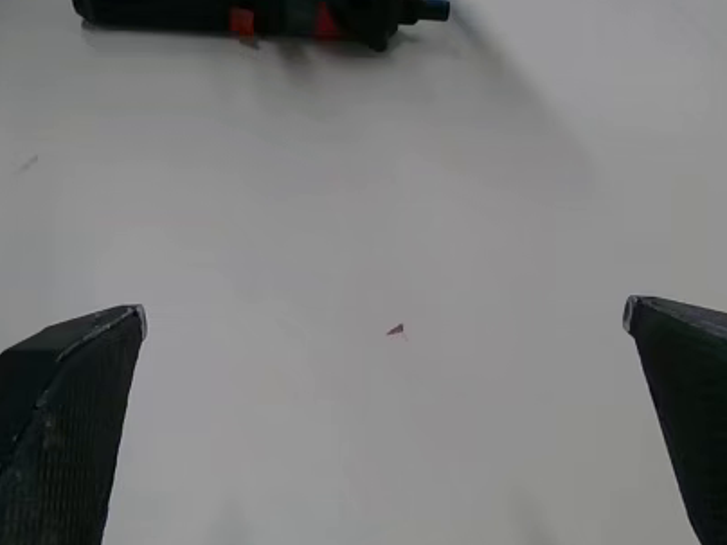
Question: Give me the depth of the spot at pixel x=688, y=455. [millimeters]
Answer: 89 mm

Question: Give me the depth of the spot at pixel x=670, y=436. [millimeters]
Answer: 95 mm

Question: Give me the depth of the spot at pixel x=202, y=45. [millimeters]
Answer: 321 mm

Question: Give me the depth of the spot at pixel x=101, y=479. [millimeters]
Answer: 83 mm

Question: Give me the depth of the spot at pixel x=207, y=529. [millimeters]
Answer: 184 mm

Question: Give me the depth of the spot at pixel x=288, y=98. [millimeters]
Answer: 305 mm

